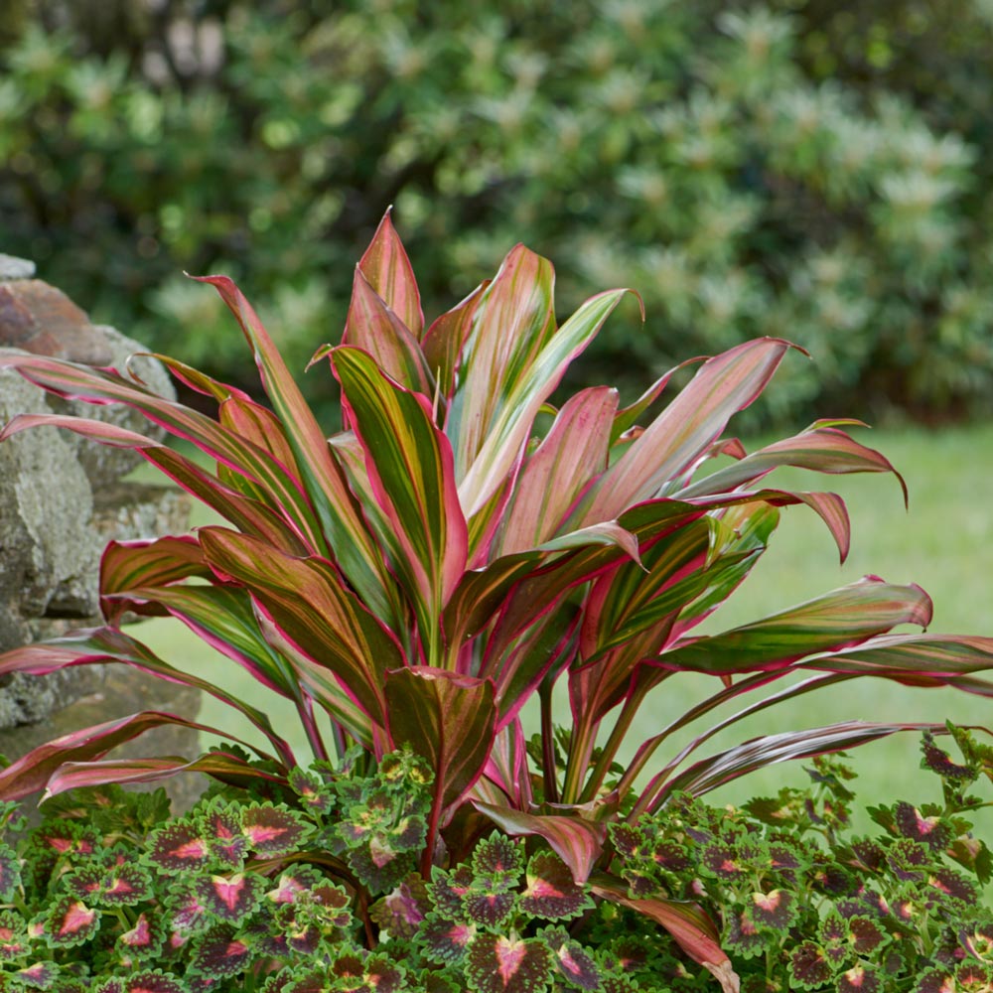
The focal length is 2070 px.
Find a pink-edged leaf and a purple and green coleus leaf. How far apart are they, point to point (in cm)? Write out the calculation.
Pink-edged leaf: at (314, 461), depth ≈ 188.3 cm
Purple and green coleus leaf: at (219, 952), depth ≈ 171.8 cm
Gap in the image plane ≈ 41.5 cm
Depth gap = 188.3 - 171.8 = 16.5 cm
Distance = sqrt(gap in the image plane^2 + depth gap^2) = sqrt(41.5^2 + 16.5^2) = 44.7 cm
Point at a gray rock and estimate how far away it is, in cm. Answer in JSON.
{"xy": [120, 414], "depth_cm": 263.6}
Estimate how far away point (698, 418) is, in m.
1.868
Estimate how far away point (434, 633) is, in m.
1.839
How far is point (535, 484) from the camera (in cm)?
184.1
